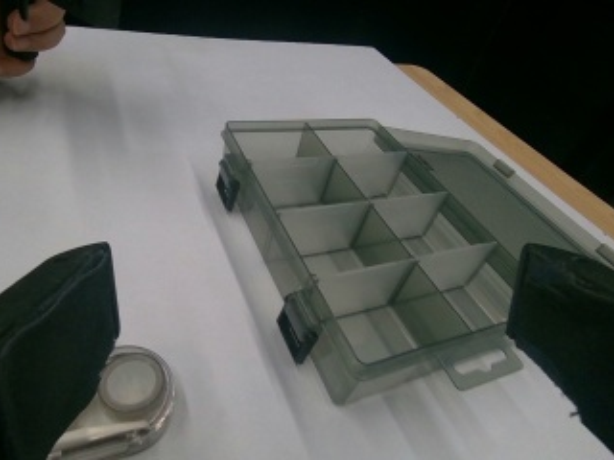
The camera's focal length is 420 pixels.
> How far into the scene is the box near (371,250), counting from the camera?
It's 26.6 cm away.
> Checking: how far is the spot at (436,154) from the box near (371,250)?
Approximately 16.9 cm.
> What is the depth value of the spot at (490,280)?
It's about 27.3 cm away.
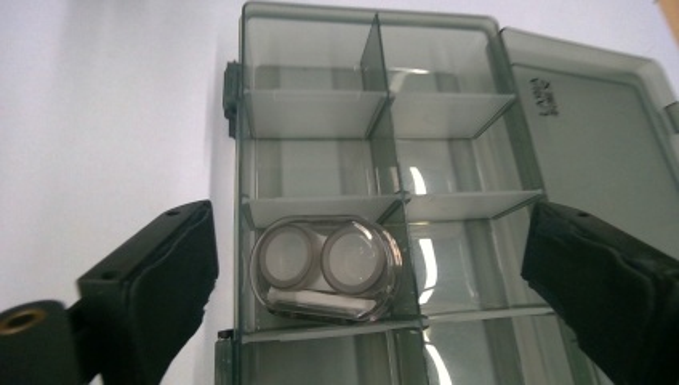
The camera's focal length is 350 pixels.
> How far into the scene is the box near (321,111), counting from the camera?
It's 16.3 cm away.
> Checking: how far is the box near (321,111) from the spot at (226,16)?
Approximately 10.1 cm.
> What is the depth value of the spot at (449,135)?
It's about 19.6 cm away.
